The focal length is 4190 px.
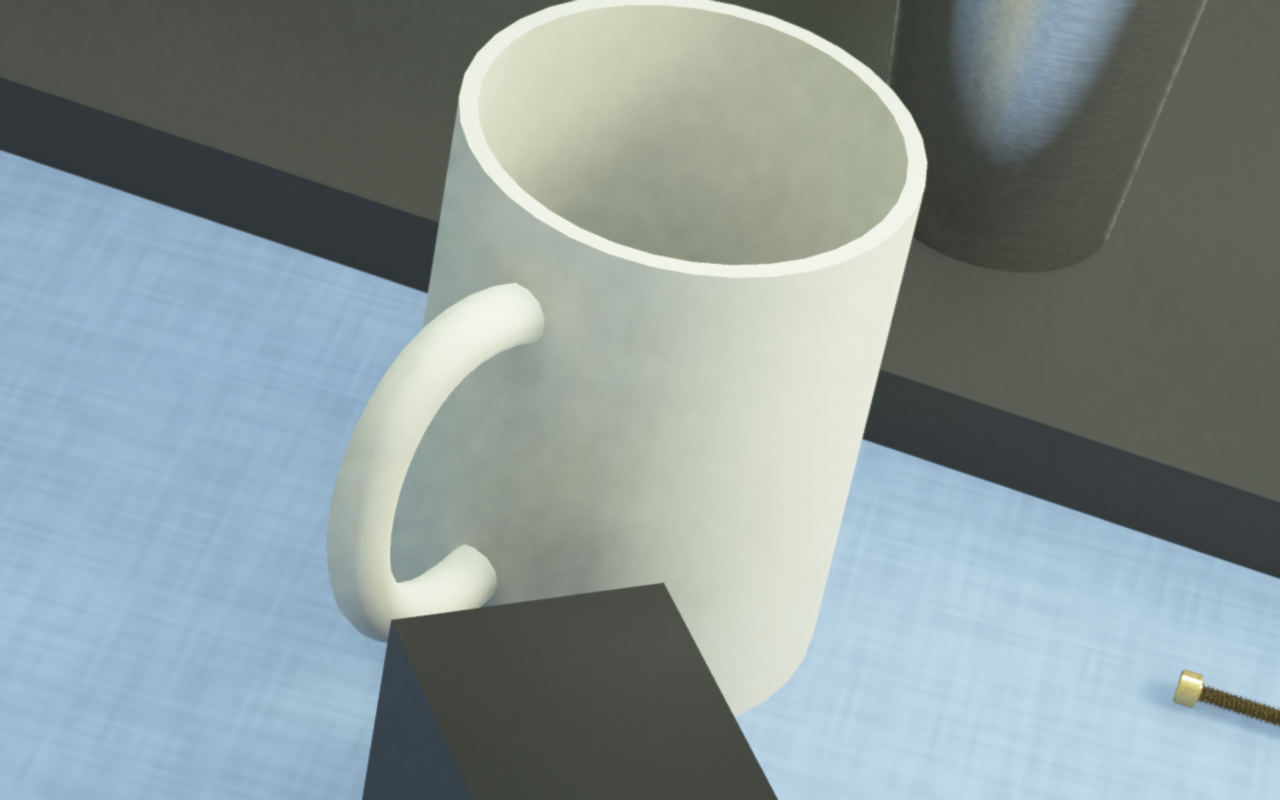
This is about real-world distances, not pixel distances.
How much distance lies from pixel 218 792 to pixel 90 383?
104 millimetres

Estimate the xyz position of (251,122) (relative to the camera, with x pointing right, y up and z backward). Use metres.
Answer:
(-0.073, 0.052, -0.791)

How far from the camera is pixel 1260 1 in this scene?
0.880m

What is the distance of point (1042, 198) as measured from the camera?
30.69 inches

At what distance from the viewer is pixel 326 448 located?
748 millimetres

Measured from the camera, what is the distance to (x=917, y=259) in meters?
0.791

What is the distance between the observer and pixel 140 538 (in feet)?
2.369

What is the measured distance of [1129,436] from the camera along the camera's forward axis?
0.760 m

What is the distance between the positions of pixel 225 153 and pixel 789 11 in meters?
0.131

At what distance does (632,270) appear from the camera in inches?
25.28

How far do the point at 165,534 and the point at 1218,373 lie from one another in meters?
0.199

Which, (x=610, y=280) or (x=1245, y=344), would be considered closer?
(x=610, y=280)

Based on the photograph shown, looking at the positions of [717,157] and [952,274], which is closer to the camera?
[717,157]

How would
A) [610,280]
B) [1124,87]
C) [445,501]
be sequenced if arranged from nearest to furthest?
[610,280]
[445,501]
[1124,87]

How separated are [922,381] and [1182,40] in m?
0.079

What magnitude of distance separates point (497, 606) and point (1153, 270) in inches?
7.94

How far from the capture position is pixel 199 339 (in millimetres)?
766

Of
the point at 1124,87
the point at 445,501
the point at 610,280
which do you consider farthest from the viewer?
the point at 1124,87

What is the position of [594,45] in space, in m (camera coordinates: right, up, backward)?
(-0.008, 0.059, -0.698)

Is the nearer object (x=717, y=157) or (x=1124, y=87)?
(x=717, y=157)

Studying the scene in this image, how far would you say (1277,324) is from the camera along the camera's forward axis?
31.23 inches

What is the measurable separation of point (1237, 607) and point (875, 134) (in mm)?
125

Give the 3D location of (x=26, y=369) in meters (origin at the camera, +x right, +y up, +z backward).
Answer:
(-0.110, 0.005, -0.752)
